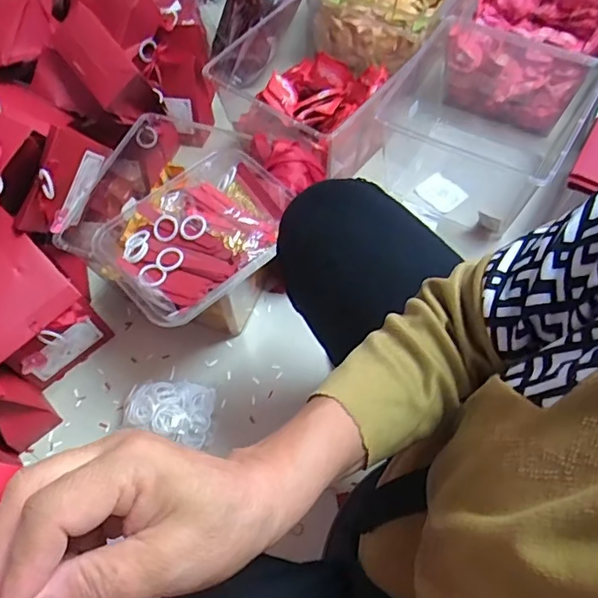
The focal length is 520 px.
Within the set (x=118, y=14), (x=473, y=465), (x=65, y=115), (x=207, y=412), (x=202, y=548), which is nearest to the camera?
(x=202, y=548)

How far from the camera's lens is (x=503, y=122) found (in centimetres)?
114.2

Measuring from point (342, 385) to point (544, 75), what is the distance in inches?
42.90

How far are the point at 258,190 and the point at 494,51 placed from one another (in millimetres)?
676

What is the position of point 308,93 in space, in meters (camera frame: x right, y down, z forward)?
(0.020, -0.429, 1.121)

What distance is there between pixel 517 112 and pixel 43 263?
966 millimetres

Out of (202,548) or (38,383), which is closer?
(202,548)

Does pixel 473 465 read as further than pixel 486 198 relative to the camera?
No

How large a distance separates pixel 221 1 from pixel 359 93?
0.660m

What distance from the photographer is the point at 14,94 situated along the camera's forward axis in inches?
31.47

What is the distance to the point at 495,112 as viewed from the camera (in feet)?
3.744

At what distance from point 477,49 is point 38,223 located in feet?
2.980

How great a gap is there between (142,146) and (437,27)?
0.600 m

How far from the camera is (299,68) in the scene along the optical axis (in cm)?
111.3

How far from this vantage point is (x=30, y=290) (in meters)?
0.738

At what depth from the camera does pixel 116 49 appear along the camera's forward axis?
84.1cm

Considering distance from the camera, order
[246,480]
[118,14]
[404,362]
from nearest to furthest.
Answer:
[246,480] → [404,362] → [118,14]

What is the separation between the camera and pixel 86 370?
89.3 centimetres

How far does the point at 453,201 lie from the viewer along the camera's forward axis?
1.054 meters

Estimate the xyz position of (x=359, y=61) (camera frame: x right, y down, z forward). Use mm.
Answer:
(134, -527, 1202)

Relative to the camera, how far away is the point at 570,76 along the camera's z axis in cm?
108.0

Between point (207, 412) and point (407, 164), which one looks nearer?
point (207, 412)

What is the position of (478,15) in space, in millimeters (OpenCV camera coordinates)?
(382, -603, 1157)
